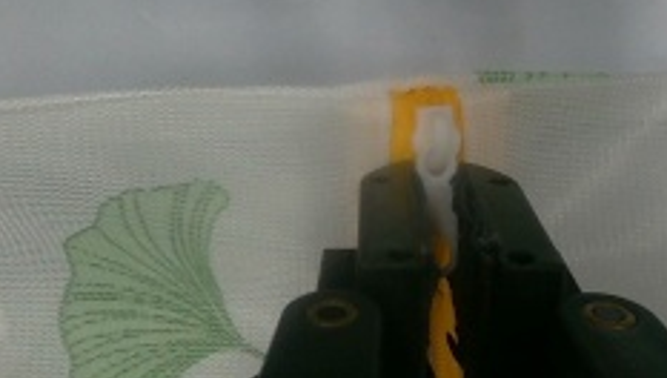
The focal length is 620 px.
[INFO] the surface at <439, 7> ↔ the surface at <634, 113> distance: 5 cm
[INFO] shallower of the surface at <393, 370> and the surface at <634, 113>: The surface at <393, 370>
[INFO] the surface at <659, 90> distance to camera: 13 cm
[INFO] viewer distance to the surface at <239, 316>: 12 cm
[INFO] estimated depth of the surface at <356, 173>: 12 cm
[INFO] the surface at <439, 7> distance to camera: 14 cm
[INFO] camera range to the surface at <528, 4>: 14 cm
